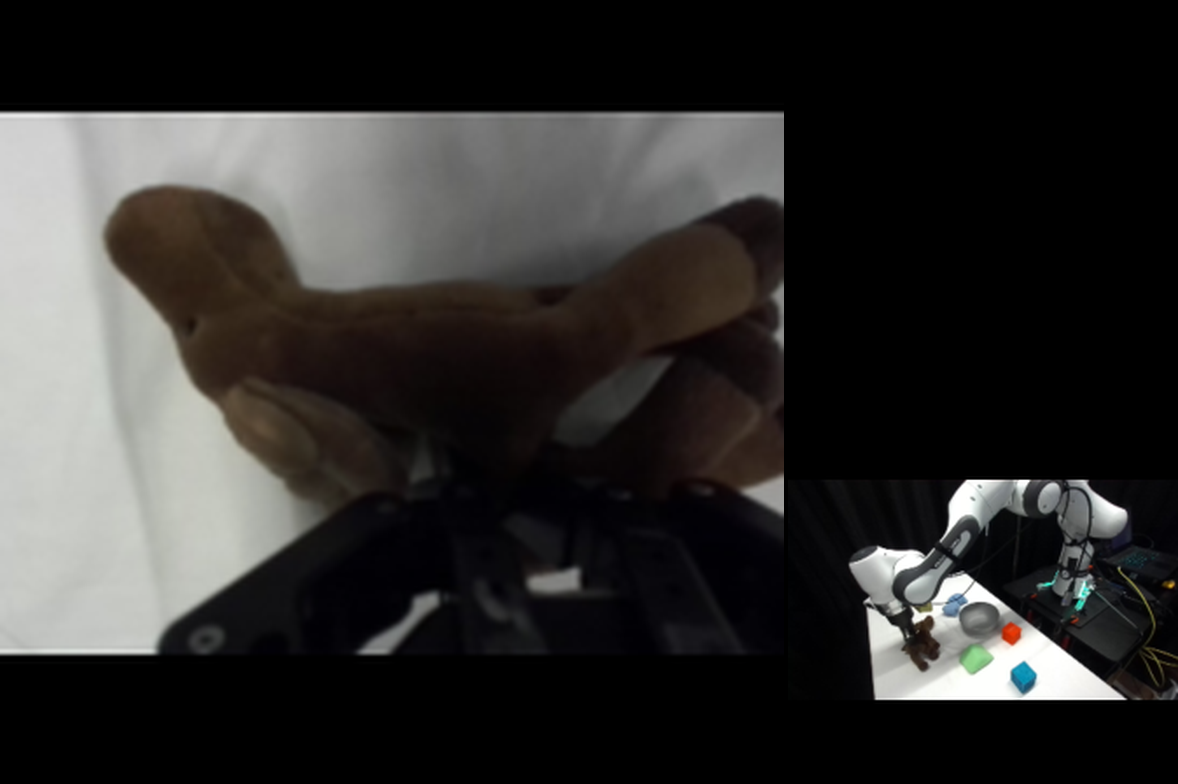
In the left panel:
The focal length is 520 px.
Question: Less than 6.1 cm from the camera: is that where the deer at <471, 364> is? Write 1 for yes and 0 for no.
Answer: 0

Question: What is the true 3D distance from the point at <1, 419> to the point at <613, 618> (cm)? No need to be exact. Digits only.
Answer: 23

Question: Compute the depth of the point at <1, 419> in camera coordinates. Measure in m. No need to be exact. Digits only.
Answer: 0.21

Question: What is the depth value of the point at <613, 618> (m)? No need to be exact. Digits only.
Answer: 0.08

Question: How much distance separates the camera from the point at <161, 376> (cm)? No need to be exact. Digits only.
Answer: 20

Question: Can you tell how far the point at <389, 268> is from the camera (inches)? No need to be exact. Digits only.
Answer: 7

